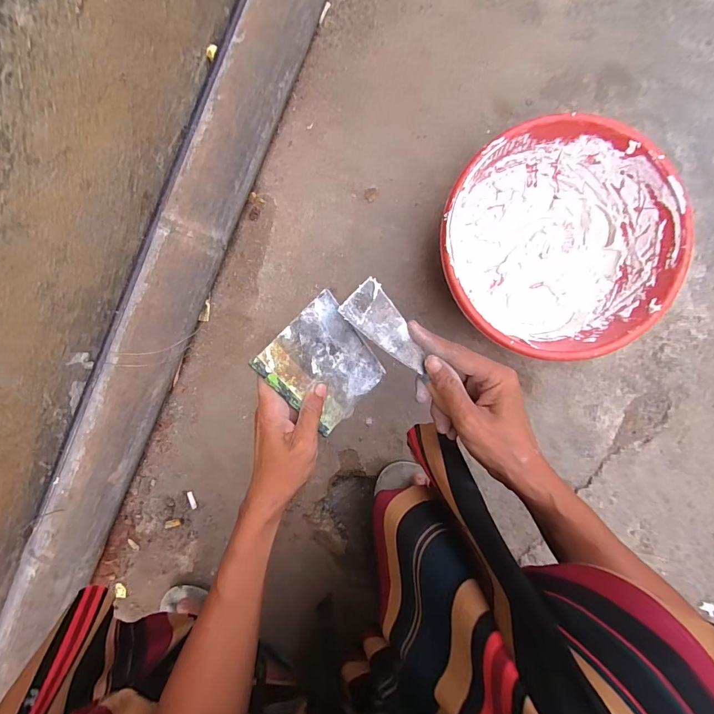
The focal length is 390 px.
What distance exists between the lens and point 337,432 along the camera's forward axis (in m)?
0.540

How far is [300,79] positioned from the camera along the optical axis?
0.522m

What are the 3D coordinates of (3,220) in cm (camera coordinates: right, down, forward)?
(-27.4, -10.5, 28.5)

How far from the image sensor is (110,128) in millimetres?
352

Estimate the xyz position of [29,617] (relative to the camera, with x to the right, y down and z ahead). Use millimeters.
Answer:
(-412, 326, 463)

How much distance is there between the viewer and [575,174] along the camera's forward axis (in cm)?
51.0

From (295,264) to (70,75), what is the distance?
0.961 feet

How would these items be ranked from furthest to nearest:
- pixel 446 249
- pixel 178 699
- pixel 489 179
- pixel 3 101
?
pixel 489 179 → pixel 446 249 → pixel 178 699 → pixel 3 101

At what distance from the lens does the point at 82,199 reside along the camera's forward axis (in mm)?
353

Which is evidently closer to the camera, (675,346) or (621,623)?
(621,623)

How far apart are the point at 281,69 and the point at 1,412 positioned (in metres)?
0.485

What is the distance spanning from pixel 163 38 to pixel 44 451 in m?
0.466

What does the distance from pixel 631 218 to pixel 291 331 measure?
0.449m

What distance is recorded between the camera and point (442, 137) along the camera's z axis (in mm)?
534

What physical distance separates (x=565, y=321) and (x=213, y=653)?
521 mm

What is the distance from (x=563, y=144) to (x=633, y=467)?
0.418 metres

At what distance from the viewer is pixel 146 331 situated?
0.453 meters

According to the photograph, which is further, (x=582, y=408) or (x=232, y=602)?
(x=582, y=408)

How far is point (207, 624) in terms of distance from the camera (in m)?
0.309

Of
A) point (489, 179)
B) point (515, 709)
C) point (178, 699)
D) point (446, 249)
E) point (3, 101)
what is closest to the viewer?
point (515, 709)

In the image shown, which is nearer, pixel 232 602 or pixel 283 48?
pixel 232 602

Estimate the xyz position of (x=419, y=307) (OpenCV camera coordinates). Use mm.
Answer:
(82, -67, 539)

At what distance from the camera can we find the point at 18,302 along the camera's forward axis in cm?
32.7
